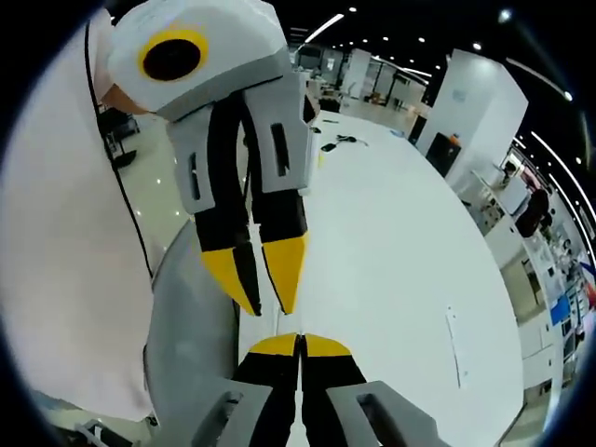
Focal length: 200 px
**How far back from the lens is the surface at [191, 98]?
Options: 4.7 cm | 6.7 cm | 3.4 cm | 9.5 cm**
6.7 cm

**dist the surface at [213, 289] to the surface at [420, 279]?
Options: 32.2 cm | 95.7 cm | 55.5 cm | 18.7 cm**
55.5 cm

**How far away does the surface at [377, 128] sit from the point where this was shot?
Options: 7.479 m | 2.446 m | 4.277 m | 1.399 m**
1.399 m

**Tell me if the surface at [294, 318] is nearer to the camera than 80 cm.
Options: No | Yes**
Yes

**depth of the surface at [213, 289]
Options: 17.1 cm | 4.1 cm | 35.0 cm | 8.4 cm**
35.0 cm

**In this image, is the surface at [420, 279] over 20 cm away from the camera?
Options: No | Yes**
Yes

